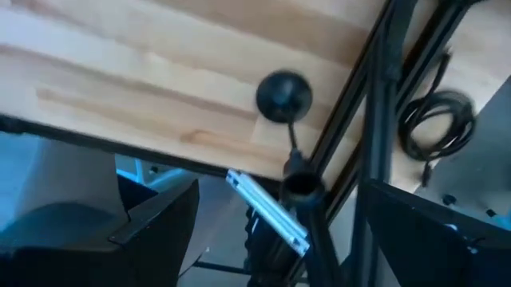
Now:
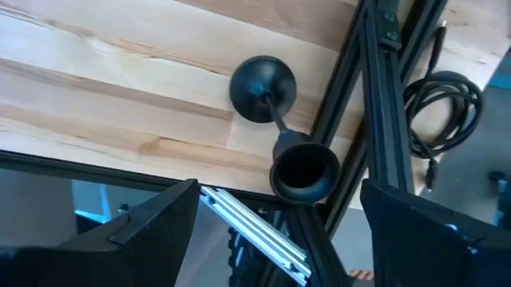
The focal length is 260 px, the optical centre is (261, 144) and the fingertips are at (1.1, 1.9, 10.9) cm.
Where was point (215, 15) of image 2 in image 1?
[248, 37]
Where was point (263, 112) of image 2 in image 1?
[282, 117]
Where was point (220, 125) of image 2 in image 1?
[246, 124]
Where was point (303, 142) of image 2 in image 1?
[303, 169]
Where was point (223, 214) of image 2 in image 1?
[243, 193]
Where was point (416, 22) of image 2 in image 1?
[423, 49]
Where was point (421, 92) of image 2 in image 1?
[422, 108]
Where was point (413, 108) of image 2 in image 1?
[414, 120]
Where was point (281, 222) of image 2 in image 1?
[290, 206]
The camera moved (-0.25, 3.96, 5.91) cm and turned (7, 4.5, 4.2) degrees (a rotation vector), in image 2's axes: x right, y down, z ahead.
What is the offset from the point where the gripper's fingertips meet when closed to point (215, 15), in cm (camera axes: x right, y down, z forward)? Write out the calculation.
Match in image 1: (248, 37)
Lens distortion: small
Corrected for the turn = (248, 37) rotated by (-7, -4.5, -4.2) degrees = (222, 74)
Disparity in y = 74 − 15 = 59 px
Pixels from centre = 74 − 144 = -70 px
Depth = (focal length × move down − pixels from centre × move ahead) ÷ disparity = (260 × 3.96 − (-70) × 5.91) ÷ 59 = (1029.6 − (-413.7)) ÷ 59 = 1443.3 ÷ 59 = 24.5 cm
Right of the camera = (x − centre x) × depth ÷ focal length = (215 − 261) × 24.5 ÷ 260 = -4.3 cm
Down from the camera = (y − centre y) × depth ÷ focal length = (15 − 144) × 24.5 ÷ 260 = -12.2 cm
Offset = (right, down, depth) − fingertips = (-4.3, -12.2, 24.5) − (1.1, 1.9, 10.9) = (-5.4, -14.1, 13.6) cm
Would the fingertips close on that exact spot? no
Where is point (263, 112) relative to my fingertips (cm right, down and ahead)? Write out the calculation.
Match in image 1: (282, 117)
Lens distortion: small
Corrected for the turn = (282, 117) rotated by (-7, -4.5, -4.2) degrees = (261, 148)
Disparity in y = 148 − 112 = 36 px
Pixels from centre = 148 − 144 = 4 px
Depth = (focal length × move down − pixels from centre × move ahead) ÷ disparity = (260 × 3.96 − 4 × 5.91) ÷ 36 = (1029.6 − 23.64) ÷ 36 = 1005.96 ÷ 36 = 27.9 cm
Right of the camera = (x − centre x) × depth ÷ focal length = (263 − 261) × 27.9 ÷ 260 = 0.2 cm
Down from the camera = (y − centre y) × depth ÷ focal length = (112 − 144) × 27.9 ÷ 260 = -3.4 cm
Offset = (right, down, depth) − fingertips = (0.2, -3.4, 27.9) − (1.1, 1.9, 10.9) = (-0.9, -5.3, 17.0) cm
Would the fingertips close on that exact spot? no
